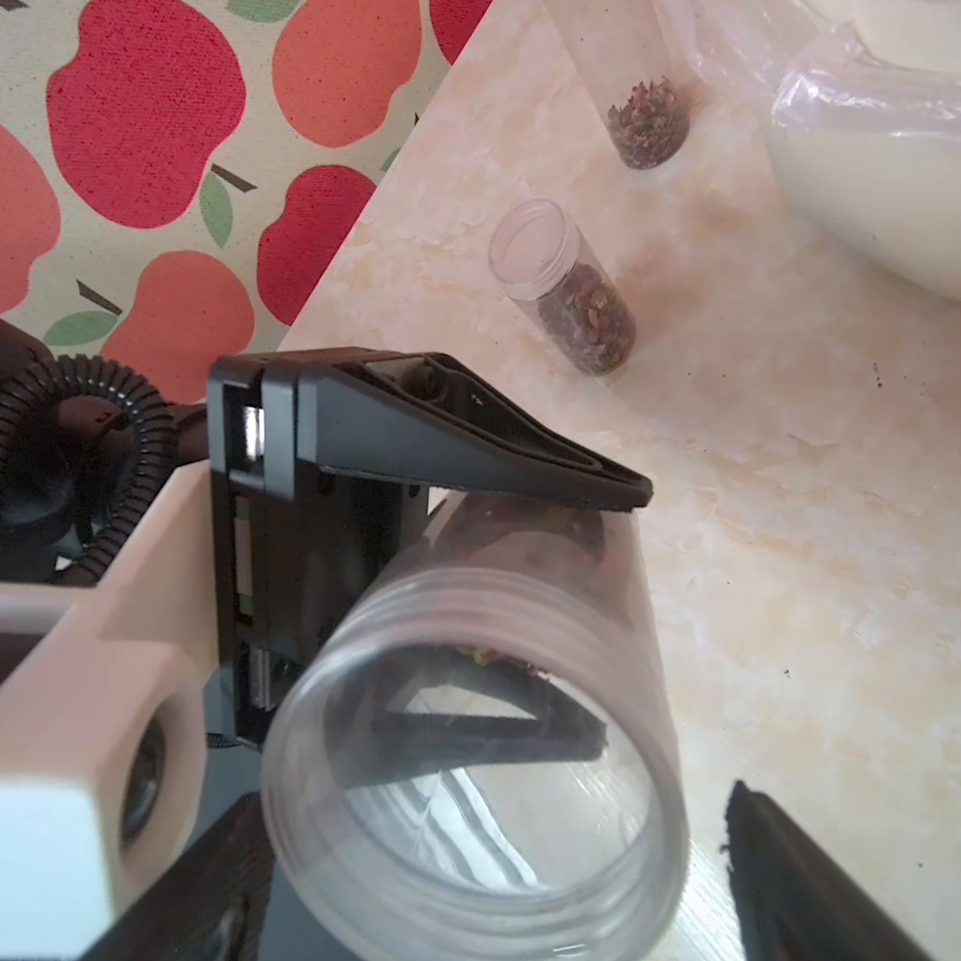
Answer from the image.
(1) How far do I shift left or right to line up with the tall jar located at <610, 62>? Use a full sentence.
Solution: Lining my fingers up with the tall jar located at <610, 62> takes a sideways move of 6.9 centimetres right.
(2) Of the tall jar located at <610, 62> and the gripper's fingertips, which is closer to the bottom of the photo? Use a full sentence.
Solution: The gripper's fingertips are nearer the bottom of the photo than the tall jar located at <610, 62>.
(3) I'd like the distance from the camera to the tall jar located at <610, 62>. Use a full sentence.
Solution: From the lens, the tall jar located at <610, 62> is about 37.4 centimetres away.
